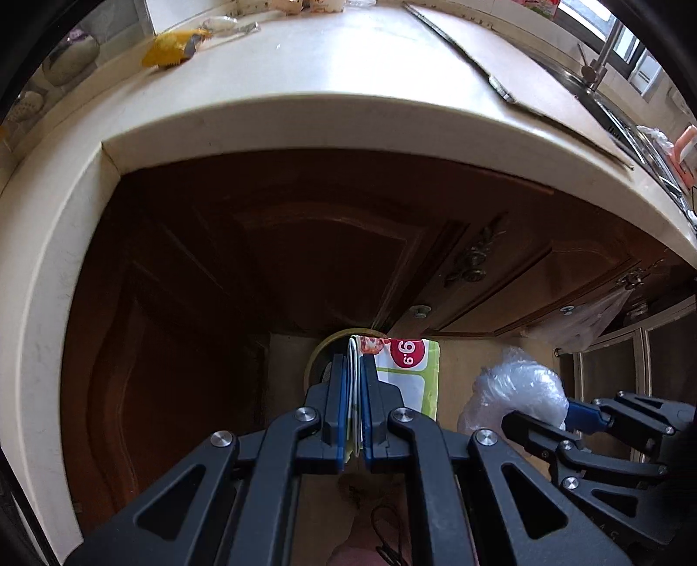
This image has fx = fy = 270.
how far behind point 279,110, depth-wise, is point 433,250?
14.7cm.

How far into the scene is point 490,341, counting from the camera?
Roughly 81.2cm from the viewpoint.

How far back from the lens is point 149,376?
Around 21.9cm.

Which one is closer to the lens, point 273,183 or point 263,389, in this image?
Going with point 273,183.

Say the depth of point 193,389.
That's 31.9cm.

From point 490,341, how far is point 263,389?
My estimate is 74.1cm.

